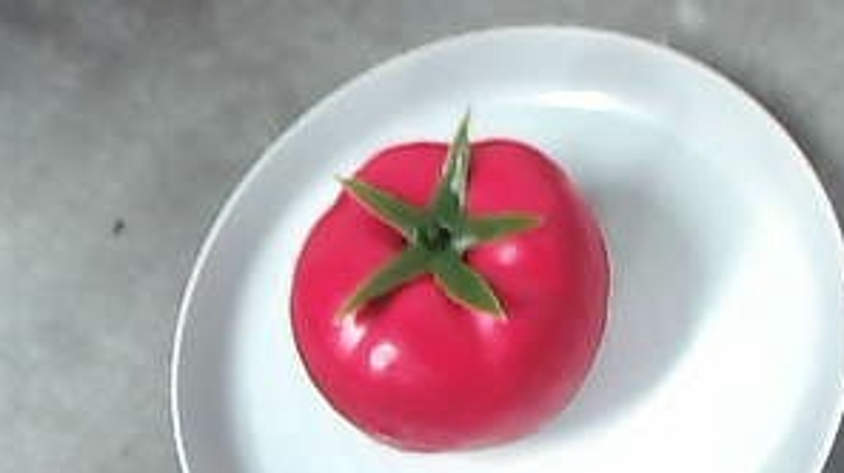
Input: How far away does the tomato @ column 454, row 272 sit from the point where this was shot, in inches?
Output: 11.6
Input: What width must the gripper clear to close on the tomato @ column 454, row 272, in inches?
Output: 2.9
